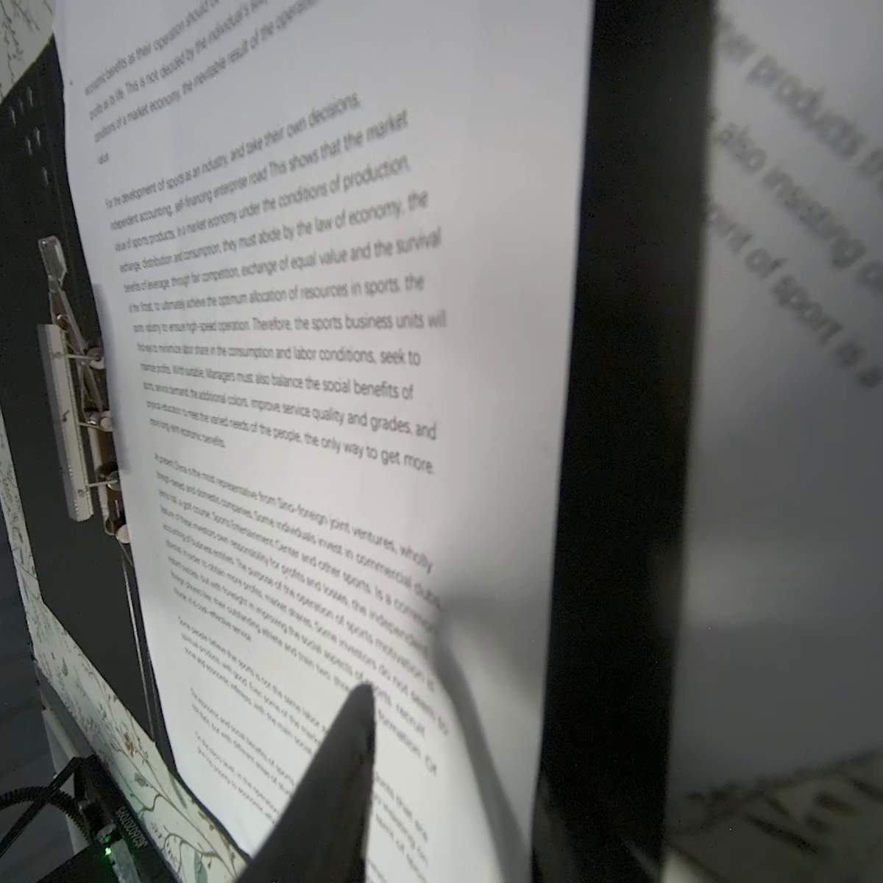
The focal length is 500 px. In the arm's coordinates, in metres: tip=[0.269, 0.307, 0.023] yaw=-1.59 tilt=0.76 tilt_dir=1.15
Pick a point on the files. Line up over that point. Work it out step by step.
Files: pixel (300, 344)
Spot straight below the gripper: (469, 686)
Offset right in the picture ~ -0.046 m
Offset up in the picture ~ 0.064 m
Picture right, in the arm's axes = (cos(yaw), sin(yaw)) = (cos(-1.59), sin(-1.59)) = (-0.019, -1.000)
Picture up, in the arm's axes = (-sin(yaw), cos(yaw)) = (1.000, -0.019)
Move = offset right * picture right + offset up * picture up = -0.046 * (-0.019, -1.000) + 0.064 * (1.000, -0.019) = (0.065, 0.045) m
Goal = tip + move = (0.269, 0.307) + (0.065, 0.045) = (0.334, 0.352) m
Length of the move = sqrt(0.065**2 + 0.045**2) = 0.079 m
Lined up to begin with (within 0.02 m)? 0.079 >= 0.02, so no
